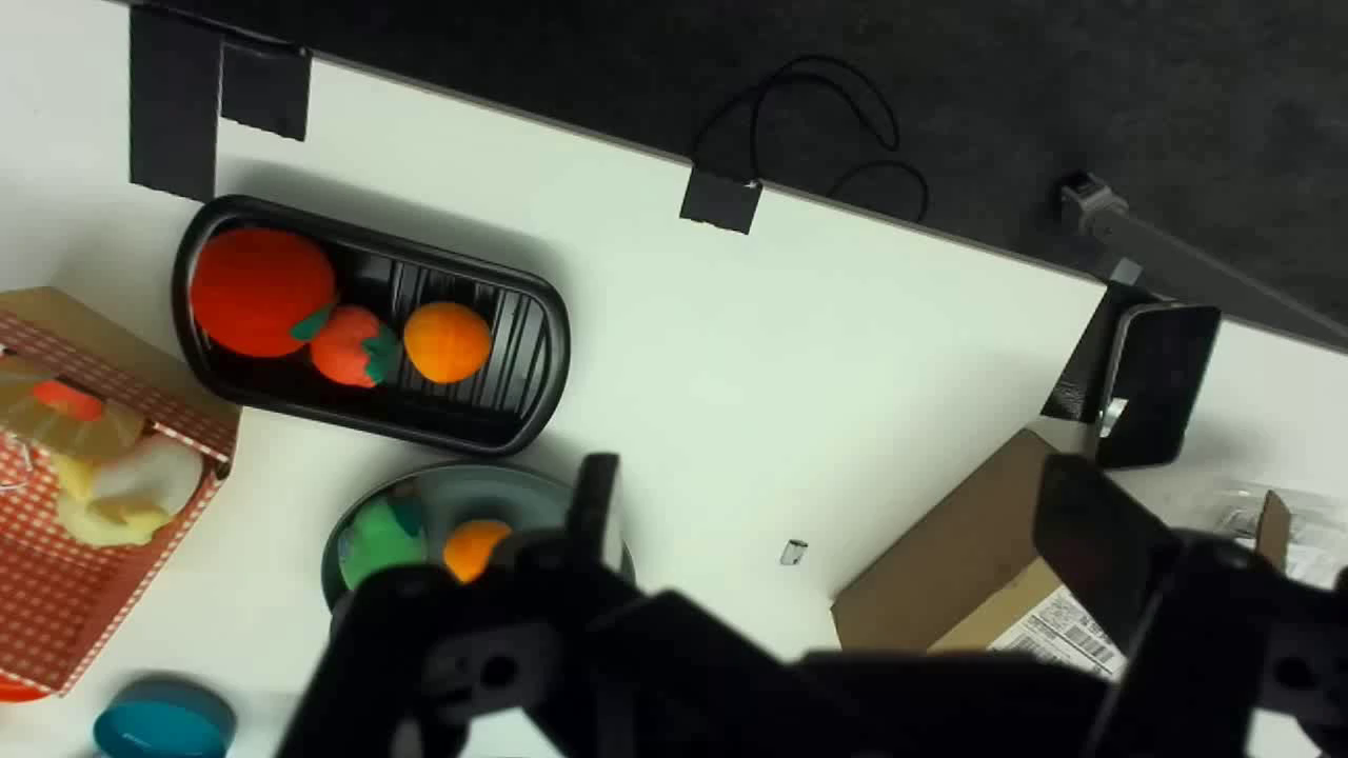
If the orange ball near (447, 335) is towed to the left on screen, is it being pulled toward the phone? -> no
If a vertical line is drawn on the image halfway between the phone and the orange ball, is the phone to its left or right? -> right
